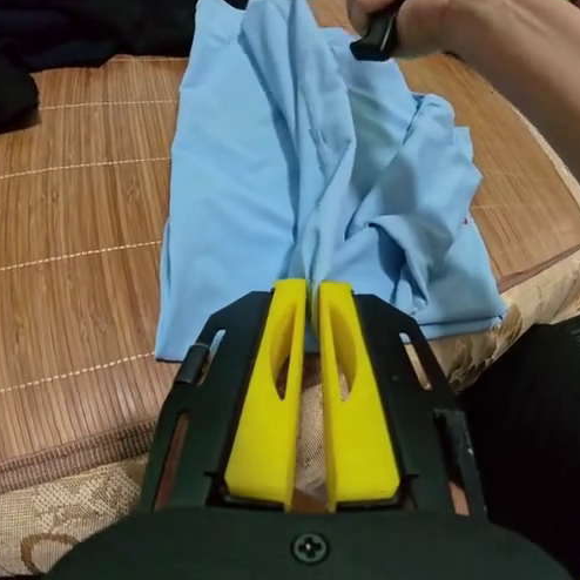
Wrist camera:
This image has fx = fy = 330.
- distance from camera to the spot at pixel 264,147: 25.4 cm
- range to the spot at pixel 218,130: 24.3 cm
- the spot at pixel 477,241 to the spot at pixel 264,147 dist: 25.4 cm
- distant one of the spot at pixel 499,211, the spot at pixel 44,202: The spot at pixel 499,211
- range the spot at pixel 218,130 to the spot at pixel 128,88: 10.3 cm
